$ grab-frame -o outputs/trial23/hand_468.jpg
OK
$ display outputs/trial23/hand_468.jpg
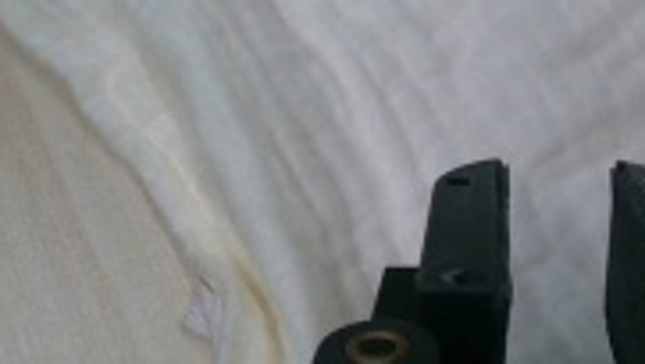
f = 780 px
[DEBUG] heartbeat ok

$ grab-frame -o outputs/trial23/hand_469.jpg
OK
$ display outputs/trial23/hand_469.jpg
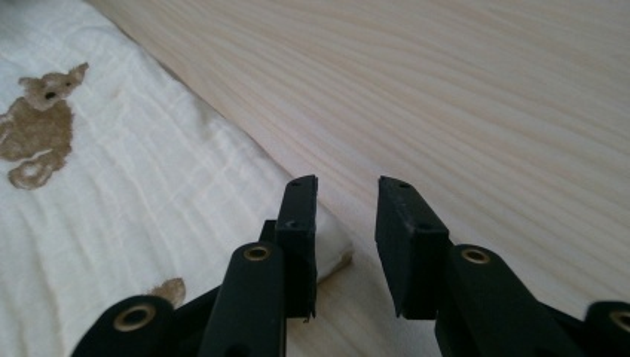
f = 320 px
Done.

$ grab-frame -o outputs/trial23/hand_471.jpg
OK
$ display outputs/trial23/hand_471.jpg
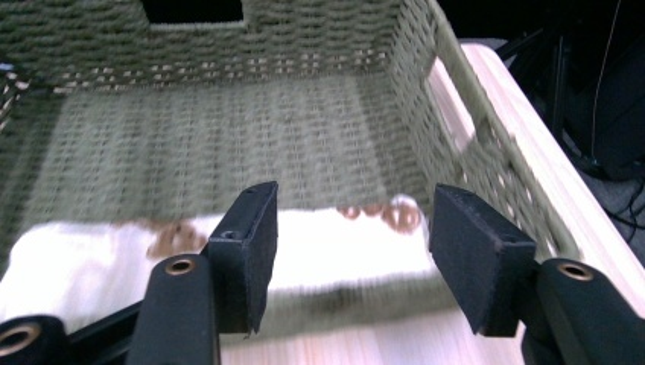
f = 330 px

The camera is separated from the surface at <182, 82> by 34.4 cm.
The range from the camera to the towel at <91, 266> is 22.6 cm.
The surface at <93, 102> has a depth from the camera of 32.8 cm.
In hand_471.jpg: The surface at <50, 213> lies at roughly 26.5 cm from the camera.
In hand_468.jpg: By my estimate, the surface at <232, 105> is 16.5 cm from the camera.
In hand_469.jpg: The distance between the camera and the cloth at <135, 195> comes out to 14.9 cm.
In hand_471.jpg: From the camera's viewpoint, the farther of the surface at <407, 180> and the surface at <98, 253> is the surface at <407, 180>.
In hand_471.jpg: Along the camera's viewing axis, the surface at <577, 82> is 109.0 cm out.
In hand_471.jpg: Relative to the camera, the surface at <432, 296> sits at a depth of 24.0 cm.
